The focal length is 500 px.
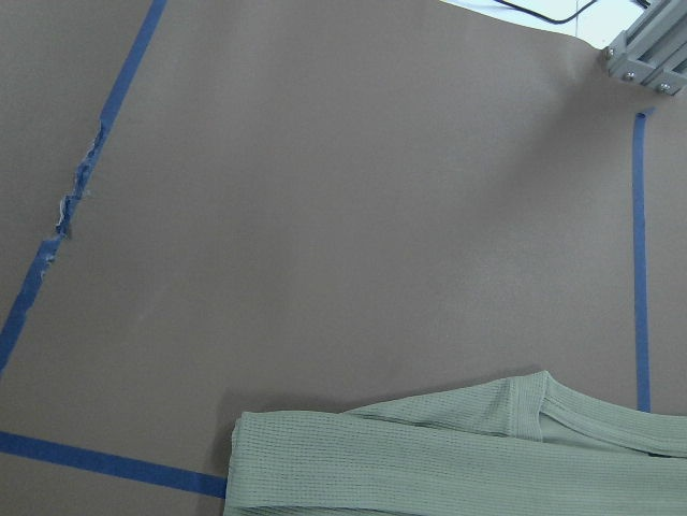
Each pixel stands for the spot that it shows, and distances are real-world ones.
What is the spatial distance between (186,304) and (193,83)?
0.163 m

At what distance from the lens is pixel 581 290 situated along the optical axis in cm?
35.7

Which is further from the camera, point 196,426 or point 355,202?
point 355,202

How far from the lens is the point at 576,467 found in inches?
12.32

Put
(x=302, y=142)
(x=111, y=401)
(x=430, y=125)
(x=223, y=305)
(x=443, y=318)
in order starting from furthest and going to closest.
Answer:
1. (x=430, y=125)
2. (x=302, y=142)
3. (x=443, y=318)
4. (x=223, y=305)
5. (x=111, y=401)

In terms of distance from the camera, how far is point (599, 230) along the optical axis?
1.239 ft

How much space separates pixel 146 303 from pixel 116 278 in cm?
2.4

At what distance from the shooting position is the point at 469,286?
0.343 meters

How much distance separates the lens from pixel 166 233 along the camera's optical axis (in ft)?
1.040

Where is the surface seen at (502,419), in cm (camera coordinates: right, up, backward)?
(10.0, -10.0, -31.4)

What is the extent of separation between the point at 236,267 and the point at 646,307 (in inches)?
11.55

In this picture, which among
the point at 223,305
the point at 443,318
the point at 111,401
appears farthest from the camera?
the point at 443,318

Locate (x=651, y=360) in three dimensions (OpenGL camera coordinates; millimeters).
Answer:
(215, -70, -348)

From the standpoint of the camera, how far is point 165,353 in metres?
0.293

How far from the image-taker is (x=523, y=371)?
330 millimetres

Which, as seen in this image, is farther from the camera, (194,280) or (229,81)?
(229,81)

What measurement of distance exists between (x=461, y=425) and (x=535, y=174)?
0.649 ft

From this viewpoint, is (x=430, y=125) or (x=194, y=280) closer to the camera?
(x=194, y=280)

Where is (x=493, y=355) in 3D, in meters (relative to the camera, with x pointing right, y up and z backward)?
(0.098, -0.062, -0.329)

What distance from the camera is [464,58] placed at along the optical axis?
41.1 centimetres

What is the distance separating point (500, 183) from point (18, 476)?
1.163ft

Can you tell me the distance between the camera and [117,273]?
0.994 feet

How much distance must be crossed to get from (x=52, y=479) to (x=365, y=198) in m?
0.249
